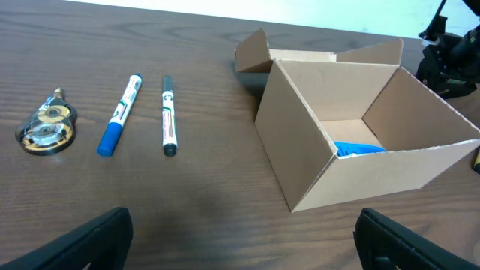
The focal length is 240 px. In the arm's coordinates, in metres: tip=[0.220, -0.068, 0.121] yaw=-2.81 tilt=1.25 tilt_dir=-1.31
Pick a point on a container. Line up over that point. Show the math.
Container: pixel (301, 150)
Spot straight below the gripper: below the image
Gap right in the image ≈ 0.074 m
Gap up in the image ≈ 0.112 m
Image right, in the arm's axes = (cos(yaw), sin(yaw)) = (cos(-2.81), sin(-2.81)) = (-0.946, -0.326)
Image up, in the arm's axes = (-sin(yaw), cos(yaw)) = (0.326, -0.946)
Move = gap right · image right + gap up · image up = 0.074 · (-0.946, -0.326) + 0.112 · (0.326, -0.946) = (-0.033, -0.130) m
Goal = tip + move = (0.220, -0.068) + (-0.033, -0.130) = (0.187, -0.198) m
Length of the move = √((-0.033)² + (-0.130)²) = 0.134 m
Lined up before moving (within 0.02 m)? 0.134 ≥ 0.02, so no
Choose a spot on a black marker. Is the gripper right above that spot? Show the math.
Black marker: pixel (168, 115)
Spot straight below the gripper: below the image
Gap right in the image ≈ -0.066 m
Gap up in the image ≈ 0.180 m
Image right, in the arm's axes = (cos(yaw), sin(yaw)) = (cos(-2.81), sin(-2.81)) = (-0.946, -0.326)
Image up, in the arm's axes = (-sin(yaw), cos(yaw)) = (0.326, -0.946)
Move = gap right · image right + gap up · image up = -0.066 · (-0.946, -0.326) + 0.180 · (0.326, -0.946) = (0.121, -0.149) m
Goal = tip + move = (0.220, -0.068) + (0.121, -0.149) = (0.341, -0.217) m
Length of the move = √(0.121² + (-0.149)²) = 0.192 m
Lined up (within 0.02 m)? 0.192 ≥ 0.02, so no
